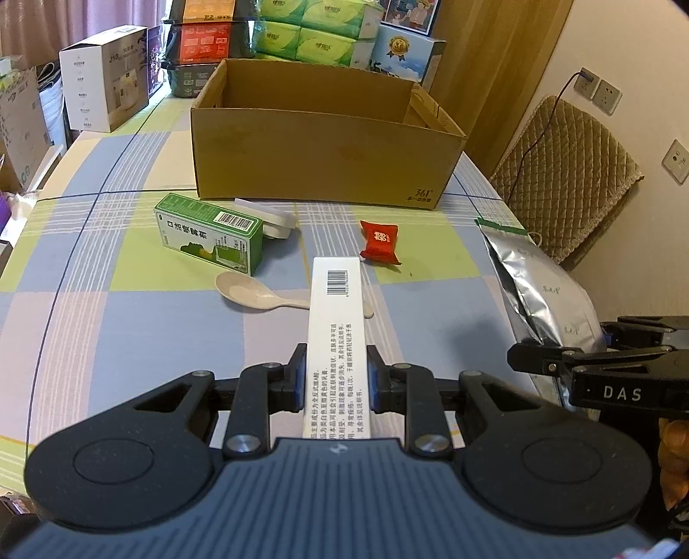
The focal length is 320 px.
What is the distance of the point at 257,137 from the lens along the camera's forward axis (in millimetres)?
329

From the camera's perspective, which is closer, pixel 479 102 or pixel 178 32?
pixel 178 32

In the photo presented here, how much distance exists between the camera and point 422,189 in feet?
1.40

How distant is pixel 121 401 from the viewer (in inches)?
8.32

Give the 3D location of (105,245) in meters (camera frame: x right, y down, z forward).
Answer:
(-0.275, -0.034, 0.307)

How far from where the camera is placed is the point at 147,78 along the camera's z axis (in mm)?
484

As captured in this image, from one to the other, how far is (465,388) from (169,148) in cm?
53.0

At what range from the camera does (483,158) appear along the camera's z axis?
3.464 ft

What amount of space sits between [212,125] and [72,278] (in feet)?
0.77

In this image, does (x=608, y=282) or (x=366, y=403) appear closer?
(x=366, y=403)

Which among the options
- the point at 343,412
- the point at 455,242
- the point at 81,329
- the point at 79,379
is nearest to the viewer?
the point at 343,412

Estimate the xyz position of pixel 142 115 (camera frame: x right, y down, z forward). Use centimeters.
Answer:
(-39.3, -31.7, 50.1)

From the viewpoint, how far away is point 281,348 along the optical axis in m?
0.28

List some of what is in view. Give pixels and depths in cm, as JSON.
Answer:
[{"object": "checkered counter", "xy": [128, 344], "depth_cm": 24.6}, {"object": "cardboard box", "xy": [318, 171], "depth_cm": 38.1}]

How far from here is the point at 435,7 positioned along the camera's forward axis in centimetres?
50.0

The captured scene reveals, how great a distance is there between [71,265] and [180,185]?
18.7 cm

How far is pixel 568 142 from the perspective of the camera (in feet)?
2.34

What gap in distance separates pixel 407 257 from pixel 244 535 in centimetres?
37.2
